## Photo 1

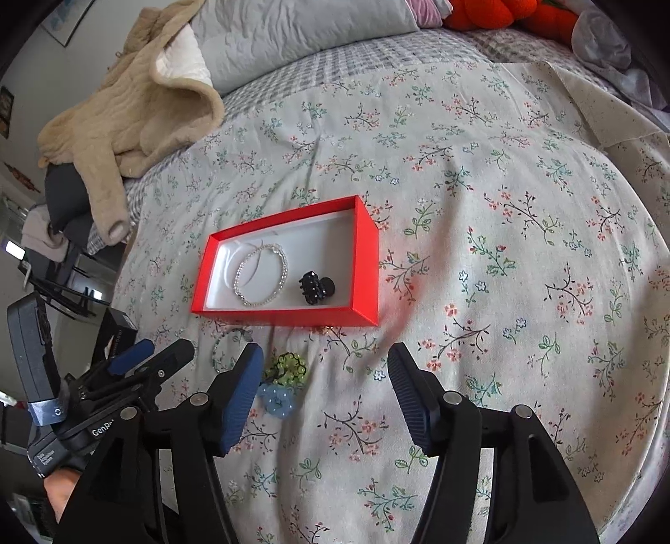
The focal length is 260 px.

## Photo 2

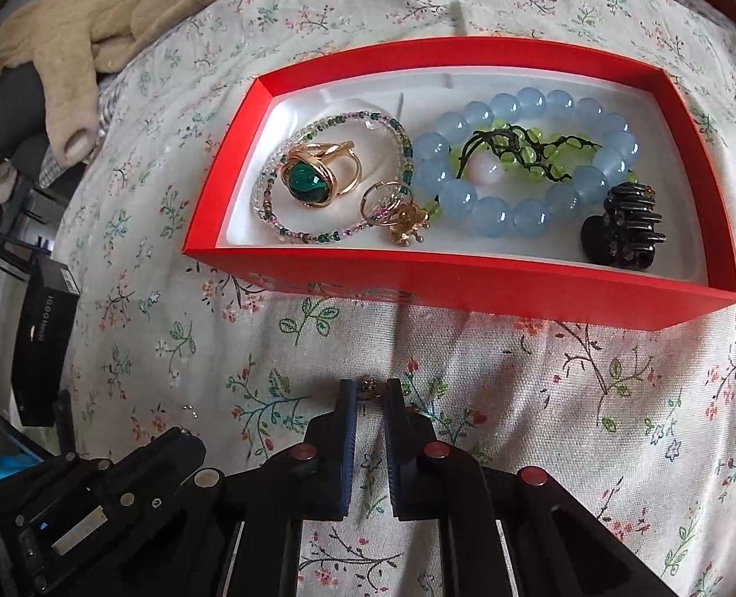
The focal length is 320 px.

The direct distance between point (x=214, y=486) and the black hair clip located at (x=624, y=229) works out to 122 millimeters.
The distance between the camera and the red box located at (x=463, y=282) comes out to 84 millimeters.
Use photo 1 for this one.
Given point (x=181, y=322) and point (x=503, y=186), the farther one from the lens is point (x=181, y=322).
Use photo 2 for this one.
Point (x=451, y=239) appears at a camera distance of 92 millimeters.
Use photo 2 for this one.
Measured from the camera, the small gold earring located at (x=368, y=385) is 126 millimeters away.
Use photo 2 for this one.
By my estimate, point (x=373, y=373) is 127 millimeters from the camera.
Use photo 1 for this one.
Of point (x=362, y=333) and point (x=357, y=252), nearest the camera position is point (x=357, y=252).
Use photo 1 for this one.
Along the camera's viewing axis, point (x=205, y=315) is 253 millimeters out.
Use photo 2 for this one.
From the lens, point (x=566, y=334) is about 101 millimeters away.
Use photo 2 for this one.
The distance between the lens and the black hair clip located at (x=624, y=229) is 61 millimeters.
